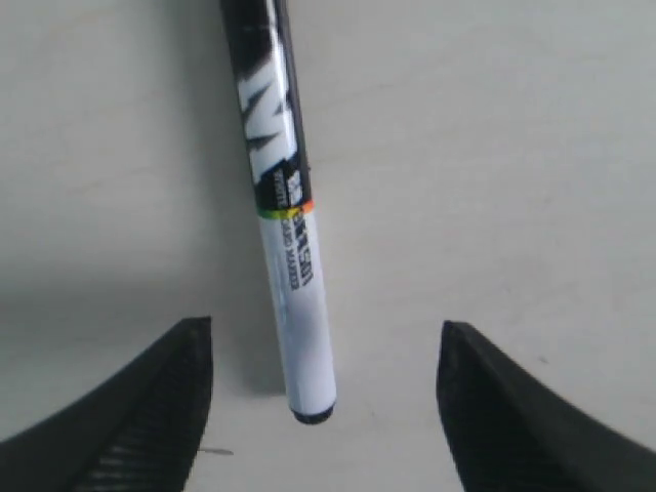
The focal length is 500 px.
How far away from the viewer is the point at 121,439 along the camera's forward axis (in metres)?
0.070

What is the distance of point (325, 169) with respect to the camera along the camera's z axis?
0.137 meters

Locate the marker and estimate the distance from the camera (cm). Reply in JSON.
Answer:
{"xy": [294, 288], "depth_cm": 13.4}

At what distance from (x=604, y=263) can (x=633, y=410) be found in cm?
6.2

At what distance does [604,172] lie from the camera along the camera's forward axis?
14.2 centimetres

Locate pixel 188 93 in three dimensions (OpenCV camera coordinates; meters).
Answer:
(-0.035, -0.032, 0.127)

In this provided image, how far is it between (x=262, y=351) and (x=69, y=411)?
0.278 feet

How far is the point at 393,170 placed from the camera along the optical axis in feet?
0.452

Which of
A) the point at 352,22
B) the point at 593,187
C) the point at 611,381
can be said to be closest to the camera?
the point at 352,22

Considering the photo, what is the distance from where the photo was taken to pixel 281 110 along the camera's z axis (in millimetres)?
115

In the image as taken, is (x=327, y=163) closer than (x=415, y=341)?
Yes

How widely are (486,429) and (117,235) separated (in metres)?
0.105

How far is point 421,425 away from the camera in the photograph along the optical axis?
0.174 m

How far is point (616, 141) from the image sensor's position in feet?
0.455

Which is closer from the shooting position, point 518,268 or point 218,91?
point 218,91

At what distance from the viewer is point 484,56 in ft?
0.420

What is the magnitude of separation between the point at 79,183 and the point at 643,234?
0.160m

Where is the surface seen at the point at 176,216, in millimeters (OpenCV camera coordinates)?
(-41, -2, 140)
